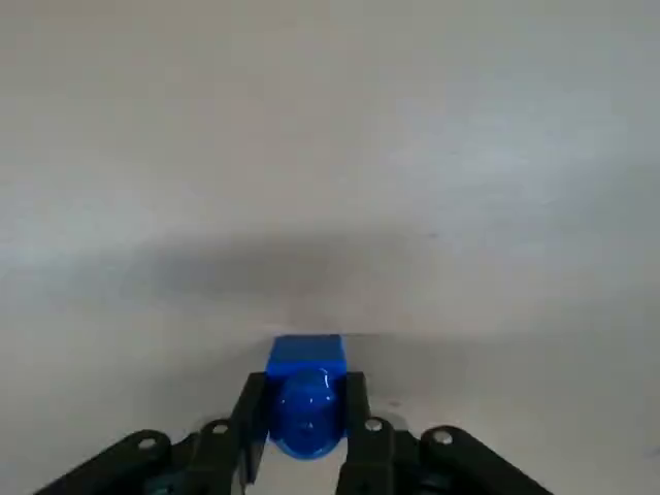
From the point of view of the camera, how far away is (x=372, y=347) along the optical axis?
0.615ft

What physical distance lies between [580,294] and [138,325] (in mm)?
208

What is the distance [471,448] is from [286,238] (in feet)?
0.389

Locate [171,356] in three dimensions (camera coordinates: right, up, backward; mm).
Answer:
(-78, -52, -195)

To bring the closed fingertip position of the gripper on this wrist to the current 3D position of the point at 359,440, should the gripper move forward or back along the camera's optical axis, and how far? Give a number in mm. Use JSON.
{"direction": "back", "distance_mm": 55}

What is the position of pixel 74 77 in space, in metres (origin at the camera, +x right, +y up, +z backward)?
(-0.123, 0.082, -0.189)

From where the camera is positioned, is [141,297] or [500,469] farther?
[141,297]

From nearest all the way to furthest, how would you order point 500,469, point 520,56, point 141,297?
point 500,469, point 520,56, point 141,297

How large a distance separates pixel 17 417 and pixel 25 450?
18mm

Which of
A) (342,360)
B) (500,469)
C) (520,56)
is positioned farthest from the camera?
(520,56)

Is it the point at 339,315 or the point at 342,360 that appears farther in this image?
the point at 339,315

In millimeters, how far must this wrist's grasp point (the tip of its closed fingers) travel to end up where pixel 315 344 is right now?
20

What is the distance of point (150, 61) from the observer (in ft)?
0.610

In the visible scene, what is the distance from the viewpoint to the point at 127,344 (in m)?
0.196

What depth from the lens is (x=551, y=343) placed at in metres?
0.182

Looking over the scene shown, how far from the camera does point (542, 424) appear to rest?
18.4 cm

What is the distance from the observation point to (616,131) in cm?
17.3

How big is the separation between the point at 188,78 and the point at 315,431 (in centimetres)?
16.2

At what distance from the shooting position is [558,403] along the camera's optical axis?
18.3cm

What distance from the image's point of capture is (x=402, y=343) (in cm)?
18.6

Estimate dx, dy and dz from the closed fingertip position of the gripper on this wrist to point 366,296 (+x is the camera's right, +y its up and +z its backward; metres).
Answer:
(0.025, 0.033, -0.030)

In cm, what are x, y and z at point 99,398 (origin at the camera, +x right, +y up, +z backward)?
(-11.7, -7.5, -19.9)

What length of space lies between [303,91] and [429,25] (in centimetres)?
6.3

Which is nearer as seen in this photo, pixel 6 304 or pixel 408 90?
pixel 408 90

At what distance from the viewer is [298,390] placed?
0.443ft

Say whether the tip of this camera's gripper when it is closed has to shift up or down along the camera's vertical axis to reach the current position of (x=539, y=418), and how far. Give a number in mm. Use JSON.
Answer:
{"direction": "down", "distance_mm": 24}

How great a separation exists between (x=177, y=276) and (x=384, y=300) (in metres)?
0.099
